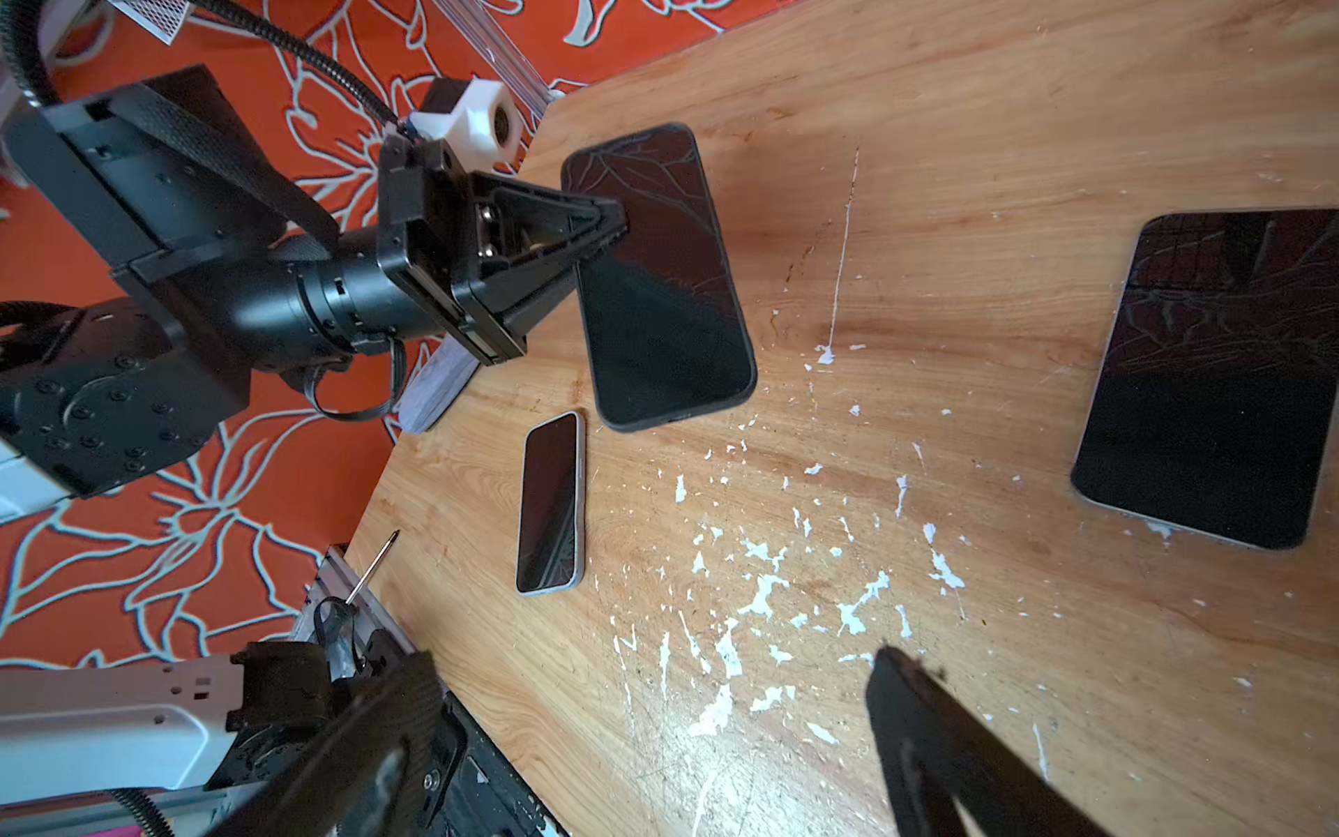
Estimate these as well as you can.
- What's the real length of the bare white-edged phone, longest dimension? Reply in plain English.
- Along its longest axis, the bare white-edged phone measures 149 millimetres.
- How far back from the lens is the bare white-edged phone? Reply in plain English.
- Relative to the camera, the bare white-edged phone sits at a depth of 406 millimetres.
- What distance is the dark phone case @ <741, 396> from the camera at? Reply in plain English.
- The dark phone case @ <741, 396> lies at roughly 205 millimetres from the camera.
